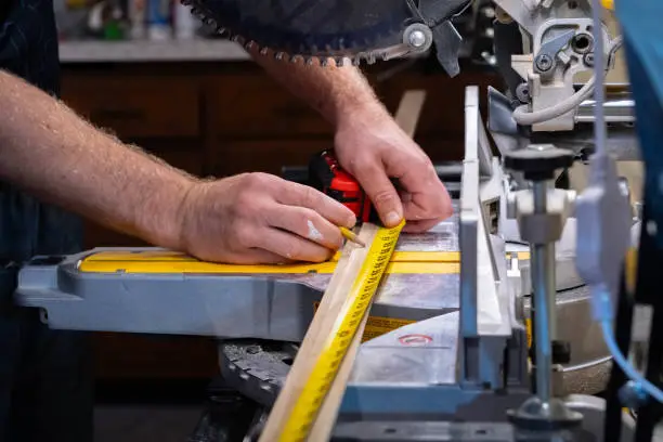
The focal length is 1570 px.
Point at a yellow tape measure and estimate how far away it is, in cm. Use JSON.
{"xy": [340, 335], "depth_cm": 147.9}
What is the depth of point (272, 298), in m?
1.66
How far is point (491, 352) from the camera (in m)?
1.32
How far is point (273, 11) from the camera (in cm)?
155.4
